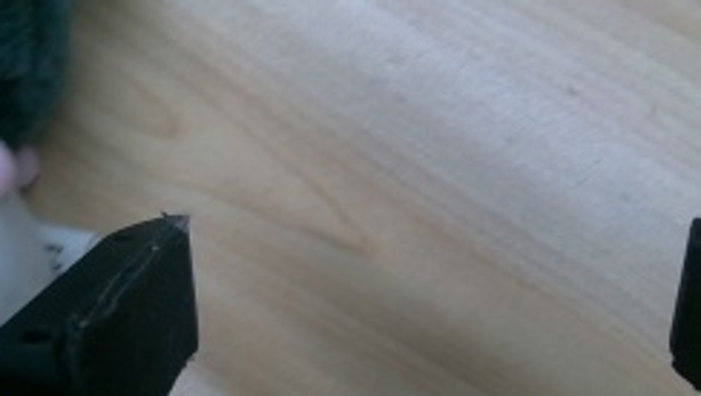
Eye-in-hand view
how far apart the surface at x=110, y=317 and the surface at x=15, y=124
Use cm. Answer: 5.6 cm
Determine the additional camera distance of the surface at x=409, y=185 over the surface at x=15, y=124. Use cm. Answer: 2.9 cm
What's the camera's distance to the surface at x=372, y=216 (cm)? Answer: 13.8 cm
